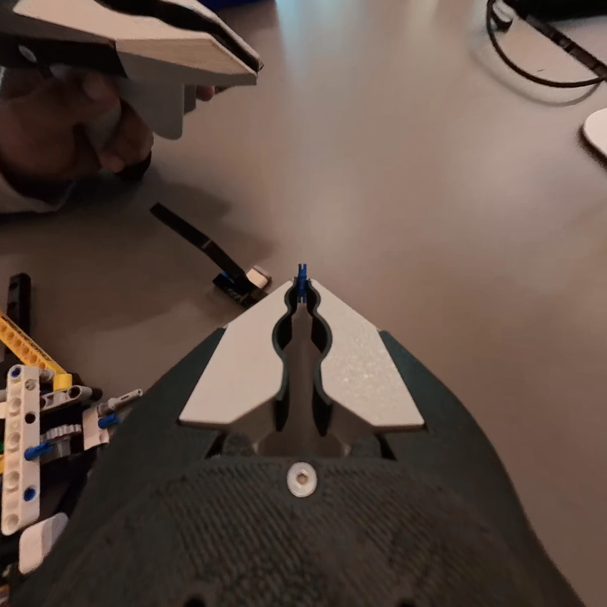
**Question:** Which one's nearer, the point at <399, 272> or the point at <413, 4>?
**Answer:** The point at <399, 272>

**Question:** How far from the camera would you say the point at <420, 30> is?
**Answer:** Roughly 27.7 centimetres

**Question:** In this image, is the point at <155, 265> over 8 centimetres away from the camera? True or false?
**Answer:** True

**Question:** Is the point at <66, 292> less than 40 centimetres out from the lens? True or false?
**Answer:** True

**Question:** What's the distance to the point at <268, 234> from the camera position?
**Answer:** Roughly 19.4 centimetres

**Question:** How much distance separates the camera from the point at <415, 82>?
**Answer:** Roughly 24.6 centimetres

